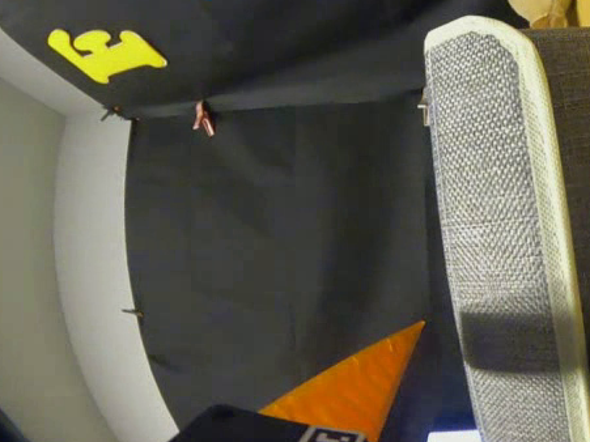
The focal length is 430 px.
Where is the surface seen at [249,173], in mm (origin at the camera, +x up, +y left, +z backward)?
(144, 133, -1215)

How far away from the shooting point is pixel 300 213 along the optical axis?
1.15 meters

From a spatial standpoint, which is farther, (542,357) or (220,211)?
(220,211)

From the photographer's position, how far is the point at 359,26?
85.8 cm

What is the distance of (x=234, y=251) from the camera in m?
1.23

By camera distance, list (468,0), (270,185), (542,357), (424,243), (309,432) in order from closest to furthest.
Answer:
(309,432)
(542,357)
(468,0)
(424,243)
(270,185)

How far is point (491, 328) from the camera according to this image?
0.14 meters

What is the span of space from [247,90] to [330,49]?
310 mm

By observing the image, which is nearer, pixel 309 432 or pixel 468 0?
pixel 309 432

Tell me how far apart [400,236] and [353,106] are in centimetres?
40.3

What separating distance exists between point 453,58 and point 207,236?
1181 mm

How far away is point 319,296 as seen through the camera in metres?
1.12

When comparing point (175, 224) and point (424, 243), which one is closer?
point (424, 243)

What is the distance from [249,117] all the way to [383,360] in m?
1.17

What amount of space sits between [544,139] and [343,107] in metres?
1.04

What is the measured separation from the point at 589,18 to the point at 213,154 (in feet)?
3.56

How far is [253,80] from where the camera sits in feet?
3.76

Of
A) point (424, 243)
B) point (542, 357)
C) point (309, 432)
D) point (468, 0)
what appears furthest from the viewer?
point (424, 243)

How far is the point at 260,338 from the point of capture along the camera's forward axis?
3.911ft

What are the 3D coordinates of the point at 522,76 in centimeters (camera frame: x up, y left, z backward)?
(5.3, -6.9, -11.3)

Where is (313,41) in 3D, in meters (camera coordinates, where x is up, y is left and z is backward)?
(0.465, -0.012, -0.932)

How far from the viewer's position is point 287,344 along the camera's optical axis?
45.71 inches

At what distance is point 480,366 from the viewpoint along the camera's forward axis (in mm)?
143
